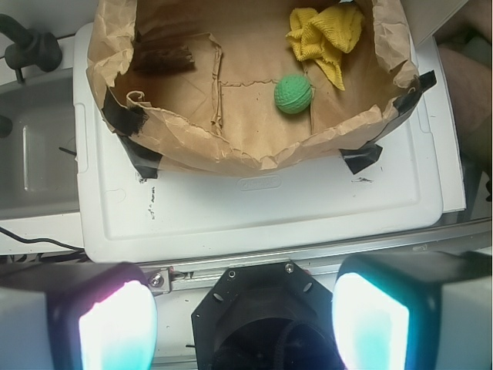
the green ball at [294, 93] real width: 3.9 cm
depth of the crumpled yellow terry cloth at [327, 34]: 25.1 cm
